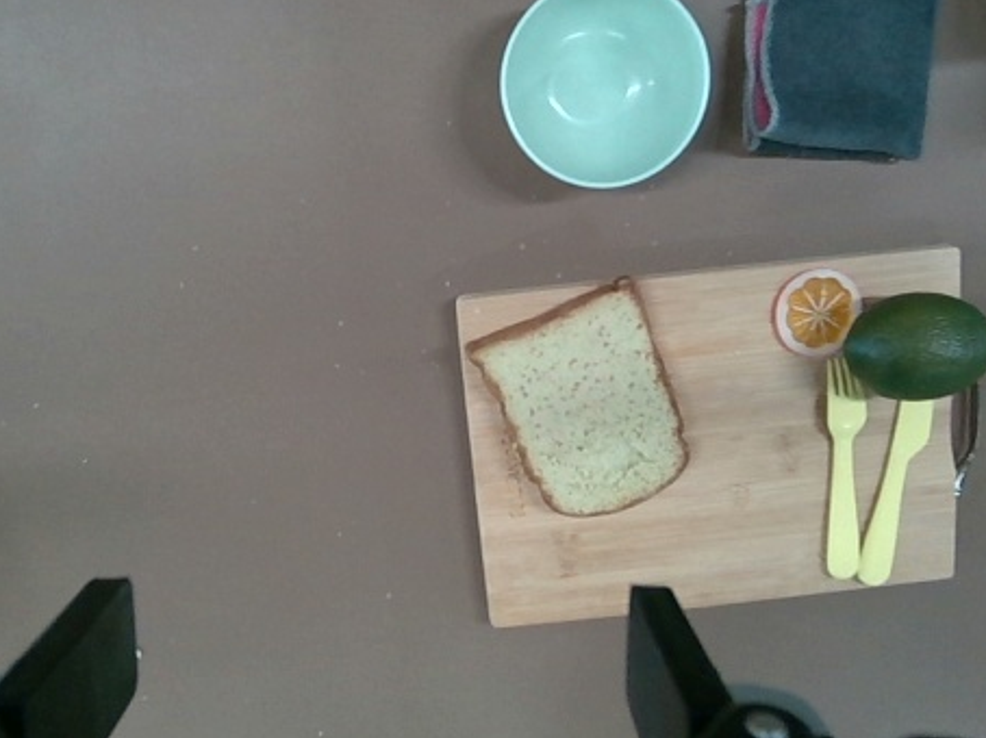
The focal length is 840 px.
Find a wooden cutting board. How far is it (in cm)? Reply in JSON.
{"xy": [735, 532], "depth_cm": 58.0}
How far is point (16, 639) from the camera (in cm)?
60.6
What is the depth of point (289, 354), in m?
0.566
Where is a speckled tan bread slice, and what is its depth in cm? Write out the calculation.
Position in the image: (576, 376)
Edges: (514, 439), (667, 373)
Size in the image = sqrt((667 - 514)^2 + (439 - 373)^2) = 167 px
True size ≈ 10.8 cm
Depth = focal length * true size / size in the image = 840 * 10.8 / 167 = 54.3 cm
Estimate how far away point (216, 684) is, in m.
0.614
